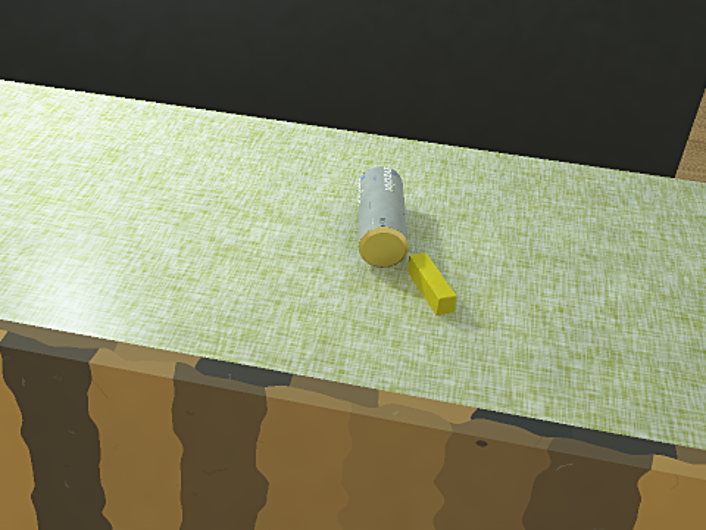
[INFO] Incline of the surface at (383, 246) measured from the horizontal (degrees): 90
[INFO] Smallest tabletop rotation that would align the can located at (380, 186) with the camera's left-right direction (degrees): 90
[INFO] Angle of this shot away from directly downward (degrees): 54
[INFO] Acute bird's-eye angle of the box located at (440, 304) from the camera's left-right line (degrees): 70
